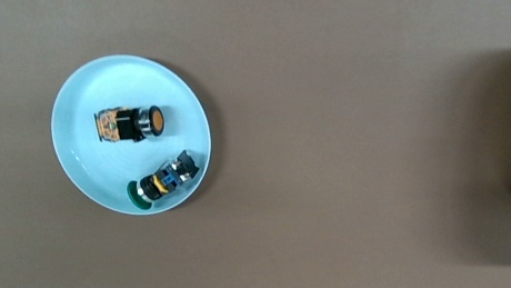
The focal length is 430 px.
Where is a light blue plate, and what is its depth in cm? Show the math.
Position in the image: (100, 168)
Edges: (71, 75), (190, 194)
Span in pixels = sqrt((190 - 71)^2 + (194 - 75)^2) = 168 px
True span ≈ 18.6 cm
Distance = focal length * true span / span in pixels = 430 * 18.6 / 168 = 47.6 cm
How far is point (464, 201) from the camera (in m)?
0.50
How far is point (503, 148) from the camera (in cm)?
48.1
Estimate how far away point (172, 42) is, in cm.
47.1
